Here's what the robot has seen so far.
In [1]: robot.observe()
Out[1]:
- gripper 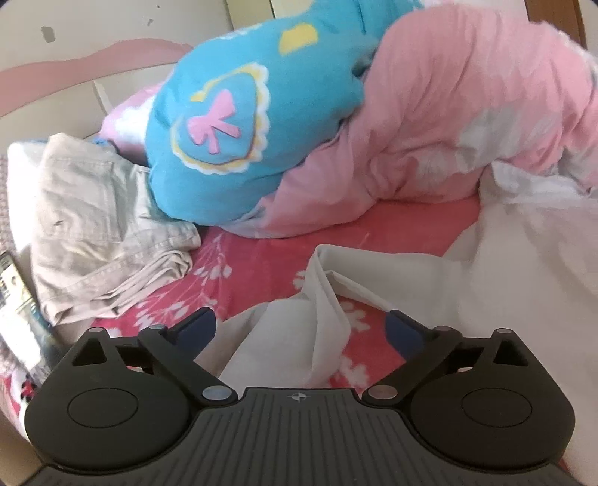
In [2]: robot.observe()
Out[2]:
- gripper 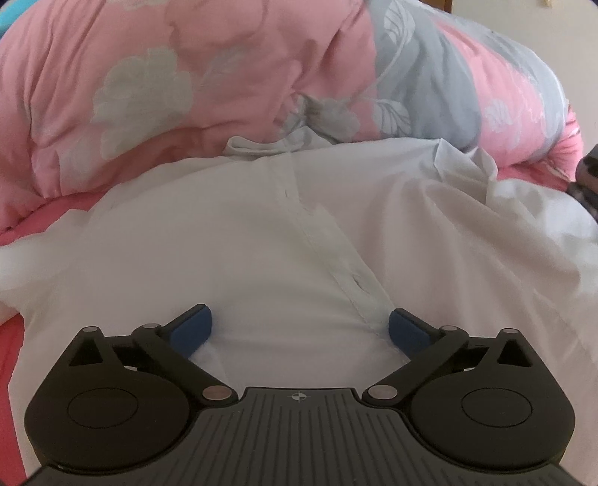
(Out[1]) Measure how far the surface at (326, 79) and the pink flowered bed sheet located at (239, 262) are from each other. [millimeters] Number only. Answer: 222
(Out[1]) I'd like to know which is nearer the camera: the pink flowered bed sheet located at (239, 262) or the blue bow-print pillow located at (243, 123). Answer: blue bow-print pillow
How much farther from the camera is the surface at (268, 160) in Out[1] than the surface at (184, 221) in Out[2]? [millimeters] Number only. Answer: 72
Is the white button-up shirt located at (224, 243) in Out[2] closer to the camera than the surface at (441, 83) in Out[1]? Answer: yes
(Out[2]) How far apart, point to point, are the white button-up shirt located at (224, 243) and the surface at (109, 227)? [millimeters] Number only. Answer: 97
